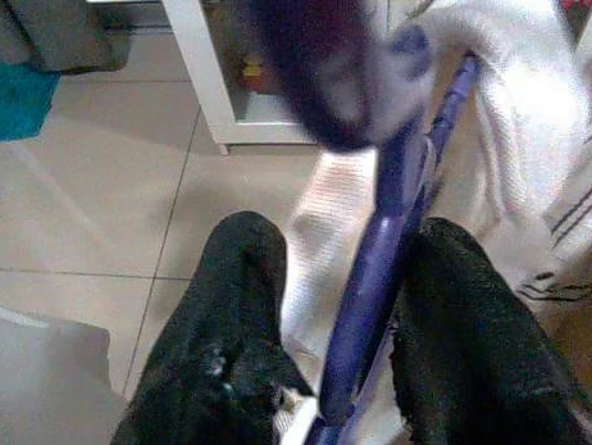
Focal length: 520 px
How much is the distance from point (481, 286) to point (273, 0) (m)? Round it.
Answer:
0.05 m.
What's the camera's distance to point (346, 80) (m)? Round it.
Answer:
0.07 m.
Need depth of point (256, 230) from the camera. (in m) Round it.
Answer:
0.08 m.
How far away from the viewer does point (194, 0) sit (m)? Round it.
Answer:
0.80 m.
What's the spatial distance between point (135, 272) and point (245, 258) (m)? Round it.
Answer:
0.98 m.
